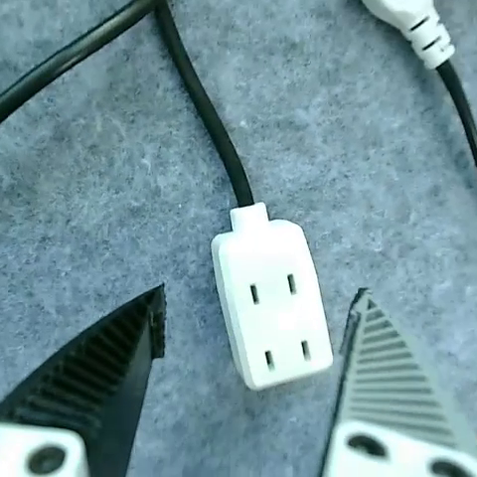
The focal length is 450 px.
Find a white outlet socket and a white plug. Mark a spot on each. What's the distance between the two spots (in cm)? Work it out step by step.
White outlet socket: at (272, 309), depth ≈ 14.4 cm
White plug: at (406, 20), depth ≈ 14.3 cm
Gap across the image ≈ 10.1 cm
Depth gap = 14.4 − 14.3 = 0.1 cm
Total distance = √(gap across the image² + depth gap²) = √(10.1² + 0.1²) = 10.1 cm
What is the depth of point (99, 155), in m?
0.147
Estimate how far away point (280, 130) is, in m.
0.153
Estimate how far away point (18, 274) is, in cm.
15.1
